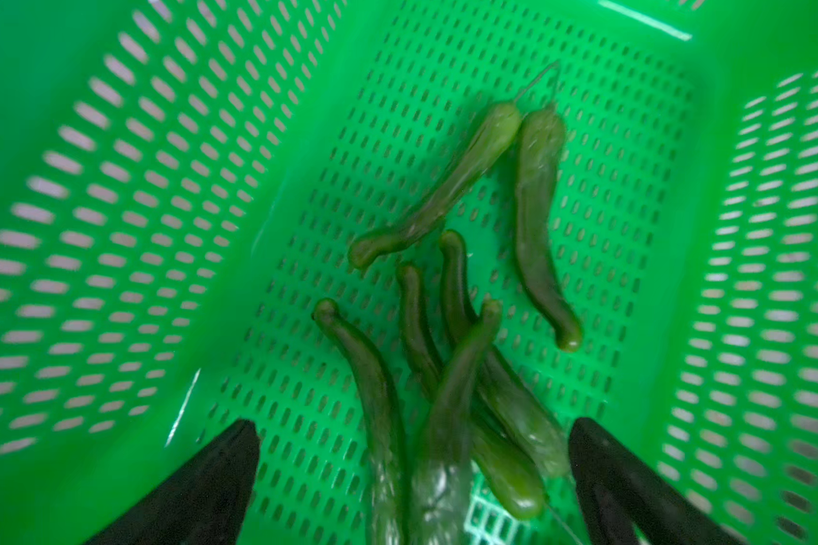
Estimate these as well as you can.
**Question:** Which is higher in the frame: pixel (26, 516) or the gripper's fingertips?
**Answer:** the gripper's fingertips

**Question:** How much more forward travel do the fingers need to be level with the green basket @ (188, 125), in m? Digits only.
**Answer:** 0.059

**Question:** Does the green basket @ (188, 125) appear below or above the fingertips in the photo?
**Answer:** above

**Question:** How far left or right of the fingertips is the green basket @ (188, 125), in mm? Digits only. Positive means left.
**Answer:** 77

